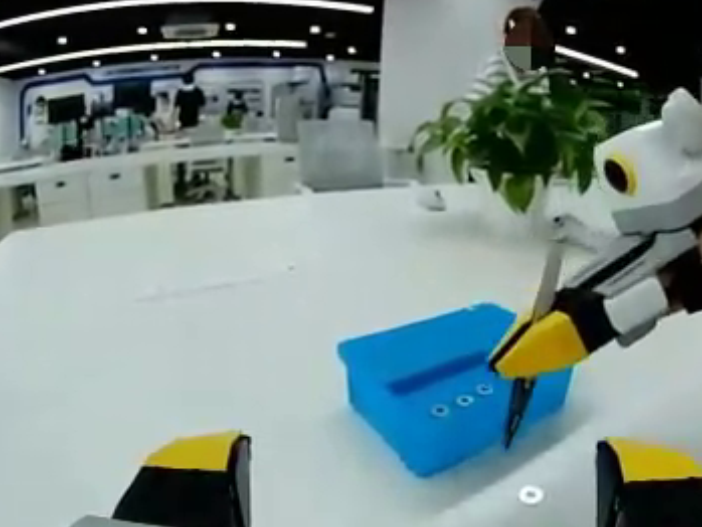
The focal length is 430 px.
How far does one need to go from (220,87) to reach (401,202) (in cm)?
468.8

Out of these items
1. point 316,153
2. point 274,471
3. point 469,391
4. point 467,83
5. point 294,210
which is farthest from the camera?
point 467,83

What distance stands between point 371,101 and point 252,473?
16.536 ft

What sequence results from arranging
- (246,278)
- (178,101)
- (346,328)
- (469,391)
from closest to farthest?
1. (469,391)
2. (346,328)
3. (246,278)
4. (178,101)

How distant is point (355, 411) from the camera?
1.102 feet

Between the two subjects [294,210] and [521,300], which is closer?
[521,300]

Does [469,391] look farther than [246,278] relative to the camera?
No

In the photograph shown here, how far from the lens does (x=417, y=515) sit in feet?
0.757

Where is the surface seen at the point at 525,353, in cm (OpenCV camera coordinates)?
(9.0, 4.9, 20.6)

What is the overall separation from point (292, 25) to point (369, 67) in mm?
1166

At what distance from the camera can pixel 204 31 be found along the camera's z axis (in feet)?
15.205

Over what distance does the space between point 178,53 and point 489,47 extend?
12.974 ft

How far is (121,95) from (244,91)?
1673 millimetres

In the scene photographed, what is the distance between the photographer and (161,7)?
4.128 m

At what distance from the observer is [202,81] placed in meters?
4.839

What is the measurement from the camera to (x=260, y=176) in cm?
277.8

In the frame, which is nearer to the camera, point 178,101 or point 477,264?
point 477,264

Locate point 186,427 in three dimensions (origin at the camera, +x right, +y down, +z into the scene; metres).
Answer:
(-0.138, 0.132, 0.311)

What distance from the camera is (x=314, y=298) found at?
0.548m

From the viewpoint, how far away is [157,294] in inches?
21.73

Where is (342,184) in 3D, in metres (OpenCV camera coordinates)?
(-0.049, -0.437, 2.332)

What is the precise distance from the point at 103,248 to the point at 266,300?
44.8cm

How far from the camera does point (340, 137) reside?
91.78 inches
